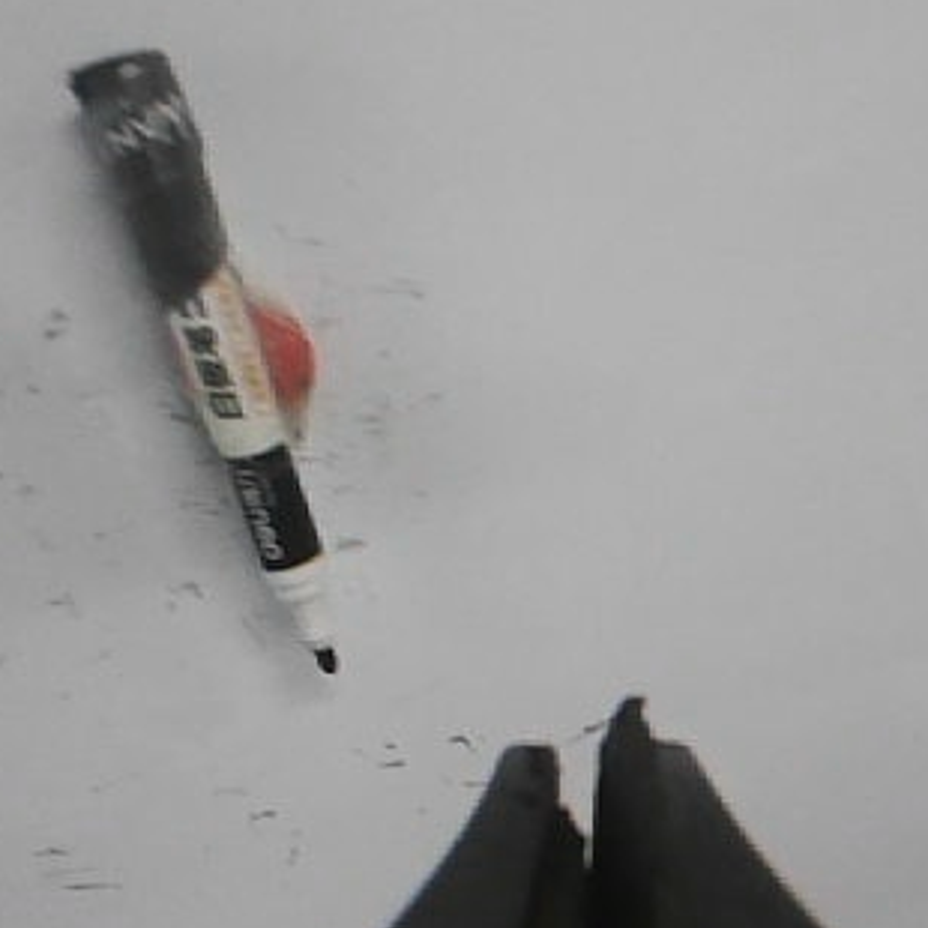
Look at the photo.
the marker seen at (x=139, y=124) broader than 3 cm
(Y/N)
N
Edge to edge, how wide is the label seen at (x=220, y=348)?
That'd be about 1.7 cm.
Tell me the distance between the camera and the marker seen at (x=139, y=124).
It's 28.6 cm away.
